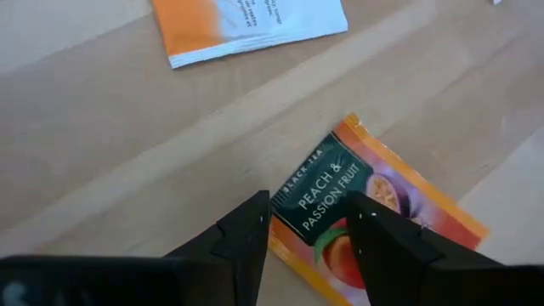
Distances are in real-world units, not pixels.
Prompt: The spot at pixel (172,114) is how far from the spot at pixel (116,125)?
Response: ~2.0 cm

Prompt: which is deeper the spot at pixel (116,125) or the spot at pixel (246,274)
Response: the spot at pixel (116,125)

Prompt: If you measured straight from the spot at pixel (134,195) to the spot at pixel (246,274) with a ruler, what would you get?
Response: ~5.3 cm

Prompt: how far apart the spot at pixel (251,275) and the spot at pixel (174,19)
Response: ~9.6 cm

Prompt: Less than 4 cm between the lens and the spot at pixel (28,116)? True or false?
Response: false

